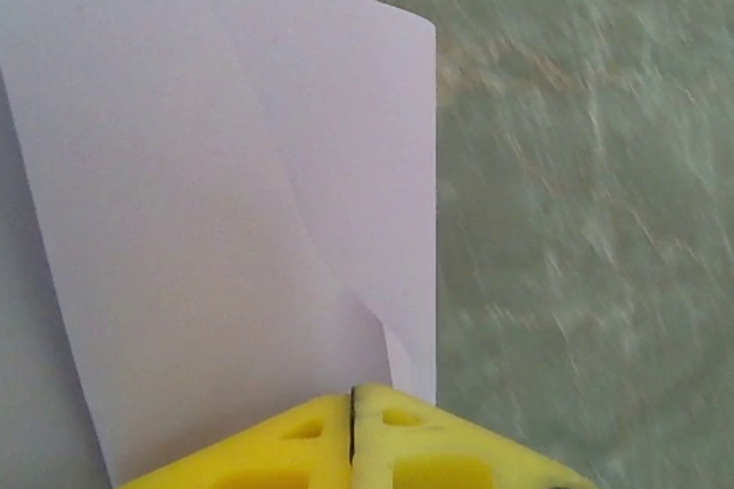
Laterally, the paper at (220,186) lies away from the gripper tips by 2.1 centimeters left.
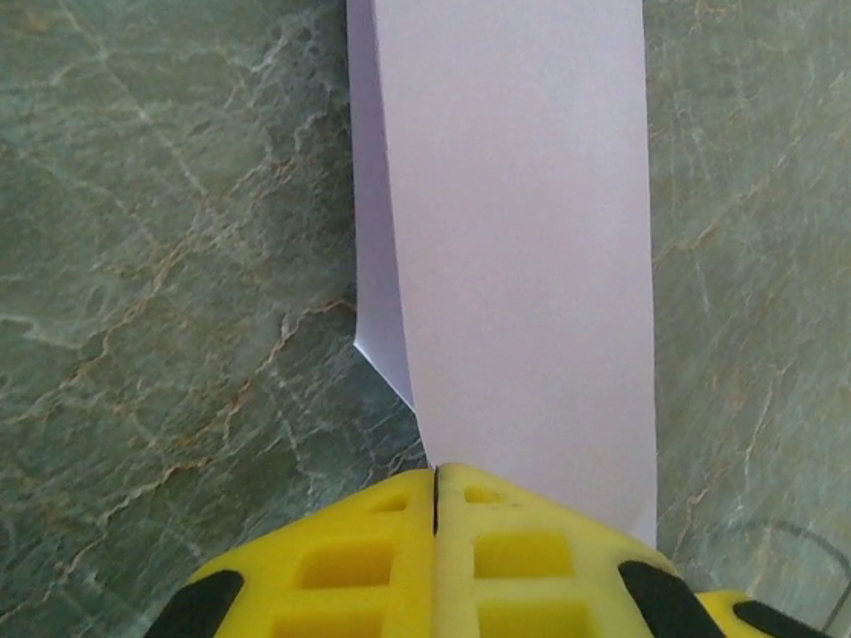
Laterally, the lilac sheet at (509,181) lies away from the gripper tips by 1.3 centimeters right.
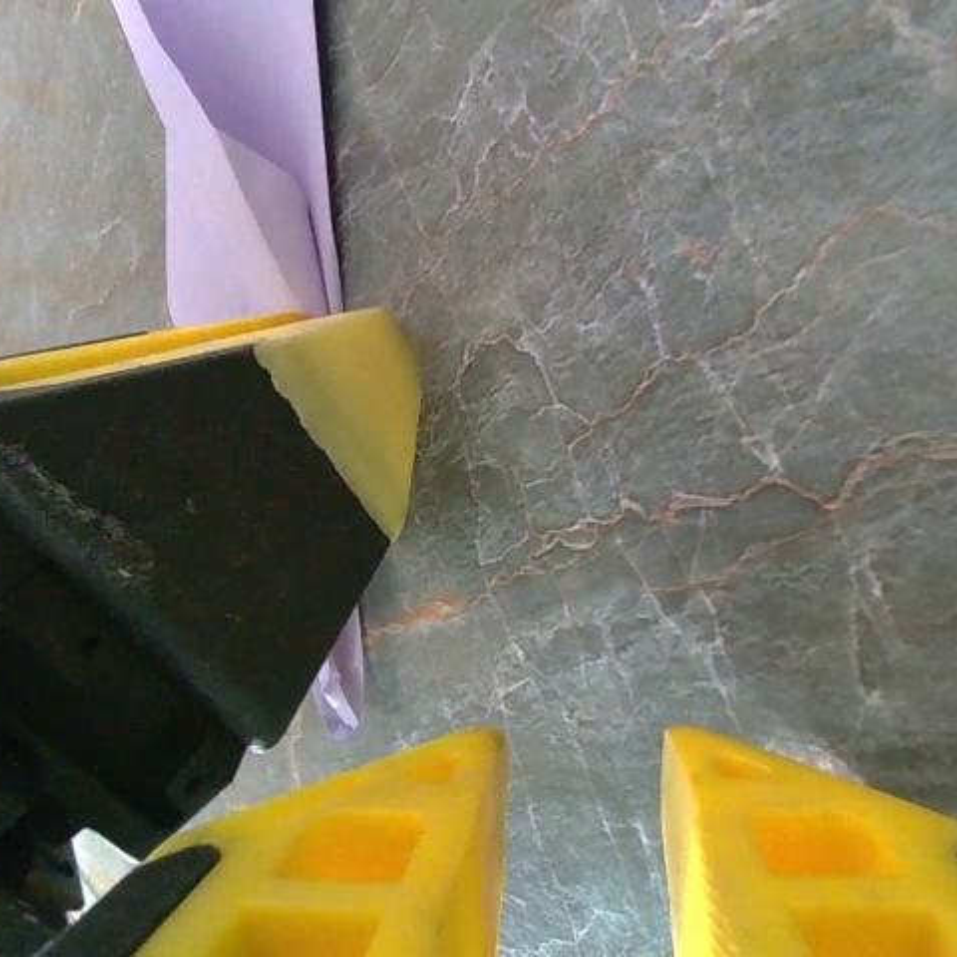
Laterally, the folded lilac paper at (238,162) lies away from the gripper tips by 7.6 centimeters left.
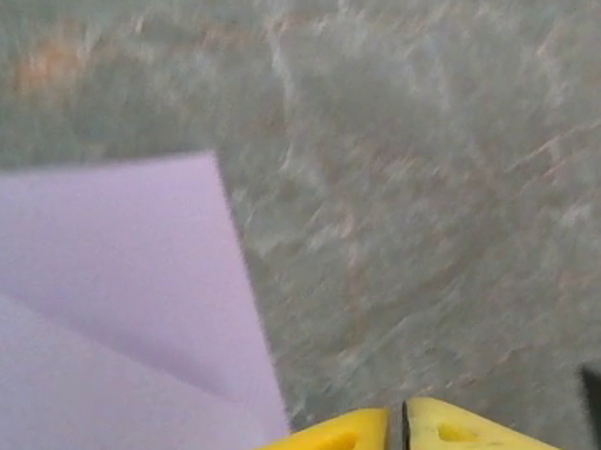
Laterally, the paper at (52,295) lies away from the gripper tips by 6.9 centimeters left.
